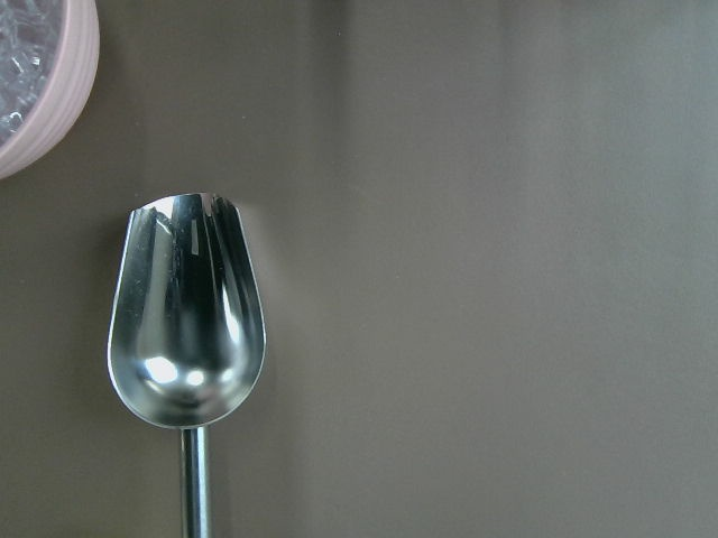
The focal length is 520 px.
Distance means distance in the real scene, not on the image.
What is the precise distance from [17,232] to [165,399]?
0.157m

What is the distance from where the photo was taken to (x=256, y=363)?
0.318 meters

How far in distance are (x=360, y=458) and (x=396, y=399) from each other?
0.159 ft

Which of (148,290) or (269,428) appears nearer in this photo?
(148,290)

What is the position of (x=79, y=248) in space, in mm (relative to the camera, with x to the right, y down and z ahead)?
(-190, -13, 351)

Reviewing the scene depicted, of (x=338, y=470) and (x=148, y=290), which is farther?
(x=338, y=470)

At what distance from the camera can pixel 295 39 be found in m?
0.340

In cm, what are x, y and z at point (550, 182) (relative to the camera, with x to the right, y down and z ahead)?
(12.6, -5.7, 34.4)

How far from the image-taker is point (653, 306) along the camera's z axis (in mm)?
349

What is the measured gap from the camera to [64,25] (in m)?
0.248

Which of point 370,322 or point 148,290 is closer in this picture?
point 148,290

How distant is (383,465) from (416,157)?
212 millimetres

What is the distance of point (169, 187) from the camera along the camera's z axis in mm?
347

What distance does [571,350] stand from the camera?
352 millimetres

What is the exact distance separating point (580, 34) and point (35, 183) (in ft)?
1.230

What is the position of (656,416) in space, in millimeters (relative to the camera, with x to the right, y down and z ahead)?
(203, 102, 354)

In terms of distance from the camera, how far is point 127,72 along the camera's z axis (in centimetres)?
34.2

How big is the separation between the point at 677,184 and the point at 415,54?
0.634ft

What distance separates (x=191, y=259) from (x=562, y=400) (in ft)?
0.870

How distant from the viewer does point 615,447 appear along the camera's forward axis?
356mm

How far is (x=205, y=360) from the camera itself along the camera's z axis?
326 millimetres
